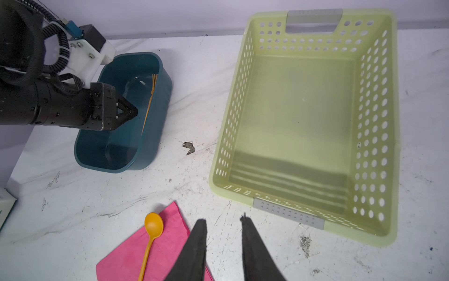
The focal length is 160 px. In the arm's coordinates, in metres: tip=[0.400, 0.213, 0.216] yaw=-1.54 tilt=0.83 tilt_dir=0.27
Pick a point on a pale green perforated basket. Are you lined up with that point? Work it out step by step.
Pale green perforated basket: at (307, 150)
Where the gripper would land if lowered vertically: (249, 205)
Offset right in the picture ≈ 0.107 m
Offset up in the picture ≈ 0.082 m
Picture right, in the arm's axes = (cos(yaw), sin(yaw)) = (cos(-1.54), sin(-1.54)) = (0.031, -1.000)
Picture up, in the arm's axes = (-sin(yaw), cos(yaw)) = (1.000, 0.031)
Move = offset right × picture right + offset up × picture up = 0.107 × (0.031, -1.000) + 0.082 × (1.000, 0.031) = (0.085, -0.104) m
New position = tip + move = (0.400, 0.213) + (0.085, -0.104) = (0.485, 0.109) m
Length of the move = √(0.085² + (-0.104)²) = 0.134 m
Lined up (within 0.02 m)? 0.134 ≥ 0.02, so no
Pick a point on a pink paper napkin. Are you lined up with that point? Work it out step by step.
Pink paper napkin: at (119, 267)
Where the gripper would land if lowered vertically: (249, 205)
Offset right in the picture ≈ -0.248 m
Offset up in the picture ≈ -0.104 m
Picture right, in the arm's axes = (cos(yaw), sin(yaw)) = (cos(-1.54), sin(-1.54)) = (0.031, -1.000)
Picture up, in the arm's axes = (-sin(yaw), cos(yaw)) = (1.000, 0.031)
Move = offset right × picture right + offset up × picture up = -0.248 × (0.031, -1.000) + (-0.104) × (1.000, 0.031) = (-0.112, 0.245) m
New position = tip + move = (0.400, 0.213) + (-0.112, 0.245) = (0.288, 0.458) m
Length of the move = √((-0.112)² + 0.245²) = 0.269 m
Lined up (within 0.02 m)? 0.269 ≥ 0.02, so no
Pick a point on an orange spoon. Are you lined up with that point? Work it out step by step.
Orange spoon: at (153, 219)
Where the gripper would land if lowered vertically: (249, 205)
Offset right in the picture ≈ -0.175 m
Offset up in the picture ≈ -0.025 m
Picture right, in the arm's axes = (cos(yaw), sin(yaw)) = (cos(-1.54), sin(-1.54)) = (0.031, -1.000)
Picture up, in the arm's axes = (-sin(yaw), cos(yaw)) = (1.000, 0.031)
Move = offset right × picture right + offset up × picture up = -0.175 × (0.031, -1.000) + (-0.025) × (1.000, 0.031) = (-0.030, 0.174) m
New position = tip + move = (0.400, 0.213) + (-0.030, 0.174) = (0.370, 0.387) m
Length of the move = √((-0.030)² + 0.174²) = 0.177 m
Lined up (within 0.02 m)? 0.177 ≥ 0.02, so no
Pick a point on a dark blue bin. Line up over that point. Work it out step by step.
Dark blue bin: at (120, 149)
Where the gripper would land if lowered vertically: (249, 205)
Offset right in the picture ≈ -0.289 m
Offset up in the picture ≈ 0.111 m
Picture right, in the arm's axes = (cos(yaw), sin(yaw)) = (cos(-1.54), sin(-1.54)) = (0.031, -1.000)
Picture up, in the arm's axes = (-sin(yaw), cos(yaw)) = (1.000, 0.031)
Move = offset right × picture right + offset up × picture up = -0.289 × (0.031, -1.000) + 0.111 × (1.000, 0.031) = (0.102, 0.292) m
New position = tip + move = (0.400, 0.213) + (0.102, 0.292) = (0.502, 0.505) m
Length of the move = √(0.102² + 0.292²) = 0.309 m
Lined up to begin with (within 0.02 m)? 0.309 ≥ 0.02, so no
